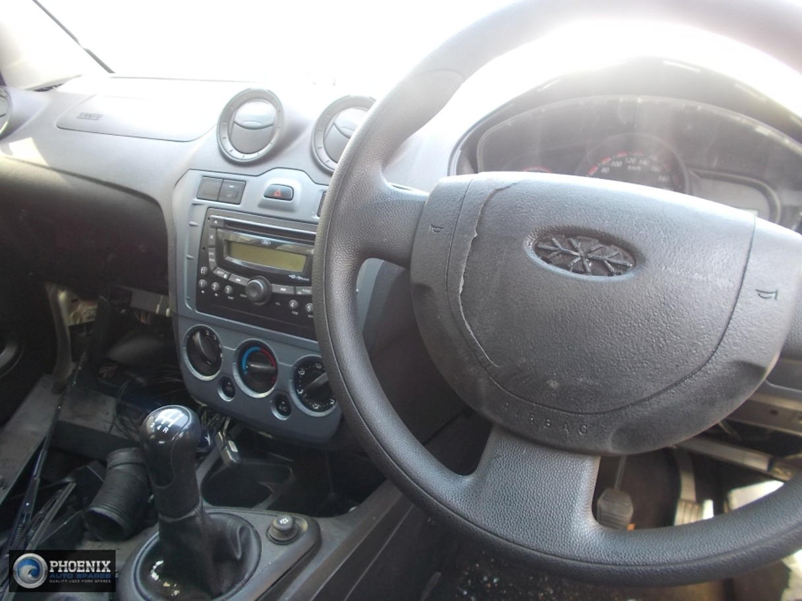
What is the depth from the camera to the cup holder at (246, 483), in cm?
70.8
